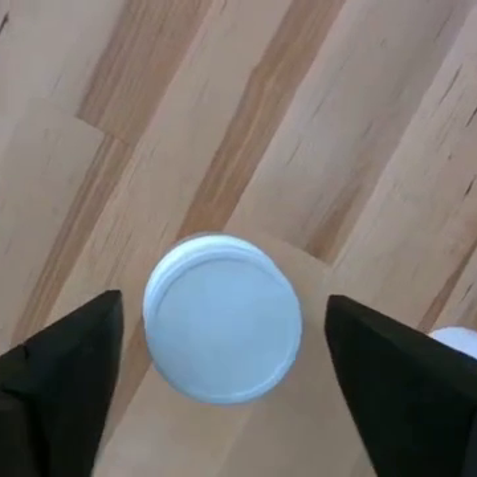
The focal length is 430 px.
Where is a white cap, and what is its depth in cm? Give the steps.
Position in the image: (220, 304)
Endpoints: (143, 319), (300, 319)
Apparent size = 300 - 143 = 157 px
Physical size ≈ 3.5 cm
Depth = focal length * physical size / apparent size = 430 * 3.5 / 157 = 9.6 cm
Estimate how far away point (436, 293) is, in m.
0.17
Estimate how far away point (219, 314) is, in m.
0.10
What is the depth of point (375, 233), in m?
0.16
